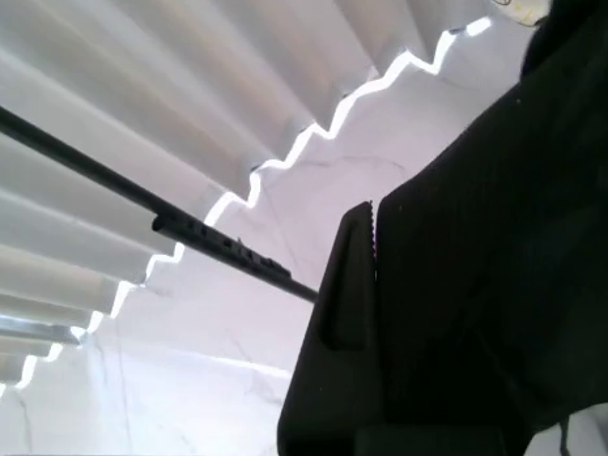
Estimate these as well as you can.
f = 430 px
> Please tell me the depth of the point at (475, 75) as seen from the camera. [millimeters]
Somewhere near 1249 millimeters.
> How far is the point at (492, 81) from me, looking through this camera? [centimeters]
121.3 centimeters, roughly.
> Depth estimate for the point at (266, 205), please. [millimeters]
Its depth is about 1495 millimeters.
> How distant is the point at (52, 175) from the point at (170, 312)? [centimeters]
57.2 centimeters or so.
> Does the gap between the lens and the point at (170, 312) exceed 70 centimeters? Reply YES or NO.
YES
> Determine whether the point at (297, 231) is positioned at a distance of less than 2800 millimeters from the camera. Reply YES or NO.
YES
